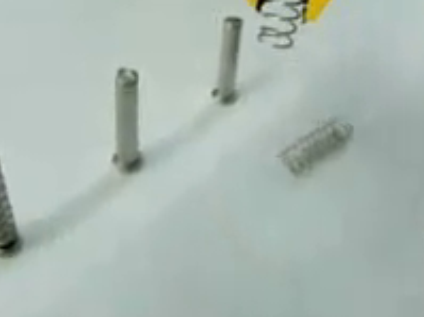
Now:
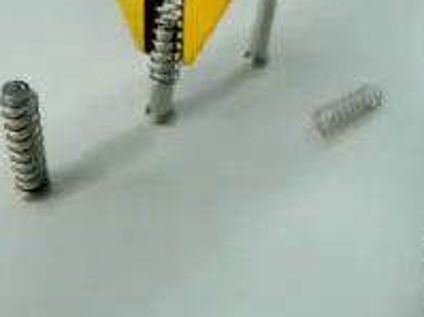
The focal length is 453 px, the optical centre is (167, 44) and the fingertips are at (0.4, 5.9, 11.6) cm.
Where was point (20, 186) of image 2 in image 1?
out of view
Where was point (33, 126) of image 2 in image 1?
out of view
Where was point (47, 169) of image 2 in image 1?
[16, 226]
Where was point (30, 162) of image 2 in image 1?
out of view
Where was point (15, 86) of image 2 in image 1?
out of view
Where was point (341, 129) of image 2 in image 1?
[311, 164]
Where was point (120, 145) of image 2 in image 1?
[88, 196]
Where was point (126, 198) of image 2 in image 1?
[98, 245]
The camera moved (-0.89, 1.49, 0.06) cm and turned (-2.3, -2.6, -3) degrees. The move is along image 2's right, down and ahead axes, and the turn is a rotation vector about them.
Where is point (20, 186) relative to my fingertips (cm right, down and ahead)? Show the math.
Match in image 1: out of view, so can't triangulate
Depth ≈ 18.7 cm
Right of the camera ≈ -6.5 cm
Down from the camera ≈ 6.3 cm
From the fingertips = (right, down, depth) - fingertips = (-6.5, 6.3, 18.7) - (0.4, 5.9, 11.6) = (-6.9, 0.4, 7.1) cm
Between the fingers? no
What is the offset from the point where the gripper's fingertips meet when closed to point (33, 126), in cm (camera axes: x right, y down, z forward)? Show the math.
Match in image 1: out of view, so can't triangulate
Depth ≈ 17.1 cm
Right of the camera ≈ -5.3 cm
Down from the camera ≈ 3.3 cm
From the fingertips = (right, down, depth) - fingertips = (-5.3, 3.3, 17.1) - (0.4, 5.9, 11.6) = (-5.7, -2.6, 5.5) cm
Between the fingers? no
